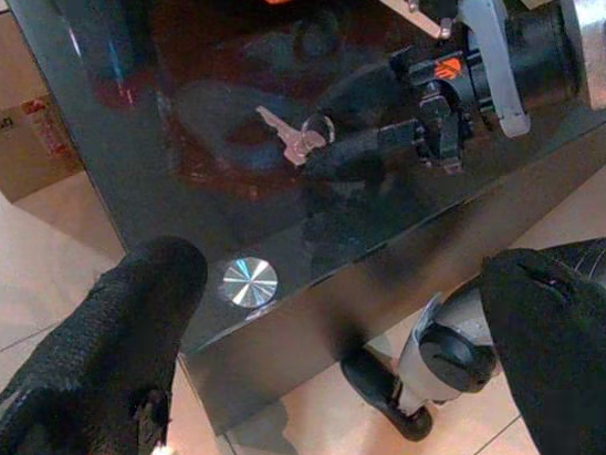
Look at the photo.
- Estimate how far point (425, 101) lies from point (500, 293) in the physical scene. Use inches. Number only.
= 5.8
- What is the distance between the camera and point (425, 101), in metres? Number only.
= 0.220
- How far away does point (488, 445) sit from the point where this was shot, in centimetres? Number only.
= 68.8
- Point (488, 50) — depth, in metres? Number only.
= 0.196
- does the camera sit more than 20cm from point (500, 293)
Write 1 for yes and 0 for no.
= 0
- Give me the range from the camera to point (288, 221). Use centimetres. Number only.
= 26.8
